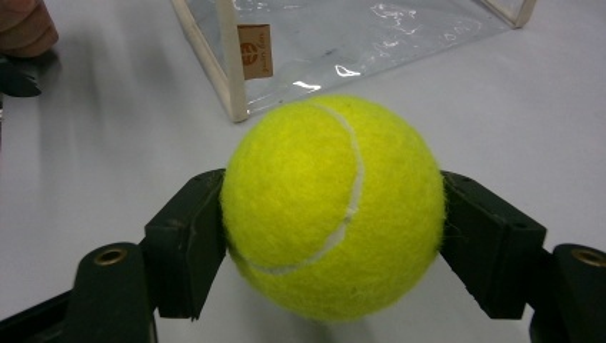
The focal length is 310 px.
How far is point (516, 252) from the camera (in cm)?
6.7
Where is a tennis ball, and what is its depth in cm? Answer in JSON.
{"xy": [333, 189], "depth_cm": 6.3}
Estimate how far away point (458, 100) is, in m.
0.211
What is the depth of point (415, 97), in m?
0.213
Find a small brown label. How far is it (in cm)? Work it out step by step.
Position in the image: (255, 39)
Opposite edges: (253, 25), (257, 77)
Size in pixels = sqrt((257 - 253)**2 + (77 - 25)**2) = 52 px
Actual size ~ 3.0 cm
Depth = focal length * actual size / size in pixels = 310 * 3.0 / 52 = 17.9 cm
